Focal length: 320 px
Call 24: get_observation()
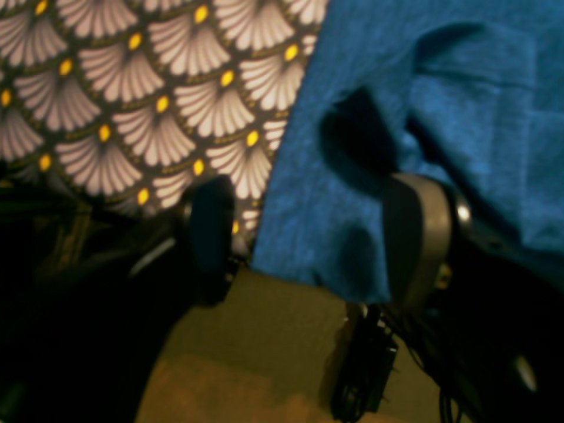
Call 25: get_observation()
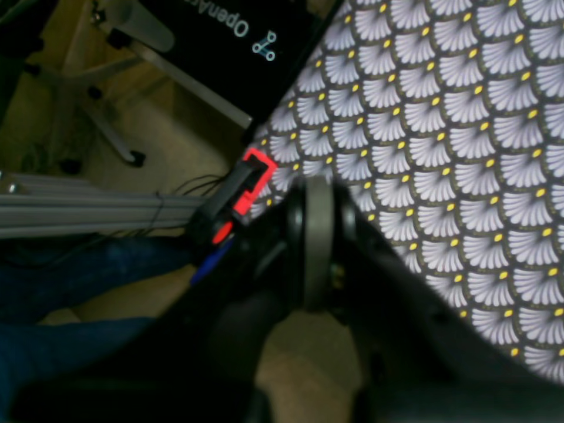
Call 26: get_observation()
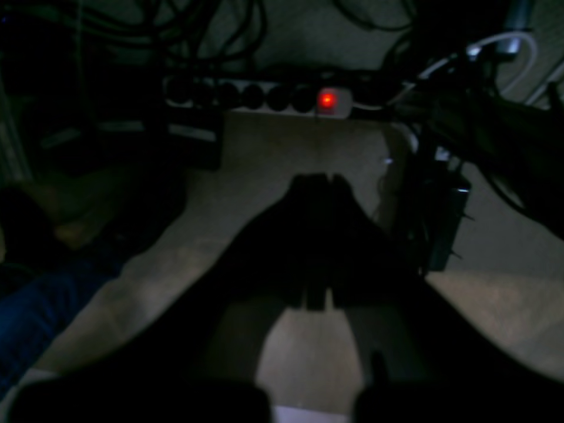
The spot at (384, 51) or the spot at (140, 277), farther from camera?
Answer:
the spot at (140, 277)
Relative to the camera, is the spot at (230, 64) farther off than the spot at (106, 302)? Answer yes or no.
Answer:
no
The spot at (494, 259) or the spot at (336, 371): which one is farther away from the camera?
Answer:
the spot at (336, 371)
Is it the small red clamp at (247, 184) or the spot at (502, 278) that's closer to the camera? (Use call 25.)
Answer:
the spot at (502, 278)
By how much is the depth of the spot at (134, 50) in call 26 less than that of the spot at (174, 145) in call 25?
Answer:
75.5 cm
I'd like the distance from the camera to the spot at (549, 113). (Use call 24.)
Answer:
roughly 13.0 cm
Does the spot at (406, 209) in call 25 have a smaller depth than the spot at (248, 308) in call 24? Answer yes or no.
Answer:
yes
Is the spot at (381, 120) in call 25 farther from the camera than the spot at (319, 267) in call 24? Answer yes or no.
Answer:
yes
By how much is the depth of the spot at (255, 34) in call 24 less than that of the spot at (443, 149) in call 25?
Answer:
9.1 cm
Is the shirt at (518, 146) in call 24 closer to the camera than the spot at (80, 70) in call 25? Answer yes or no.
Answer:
yes
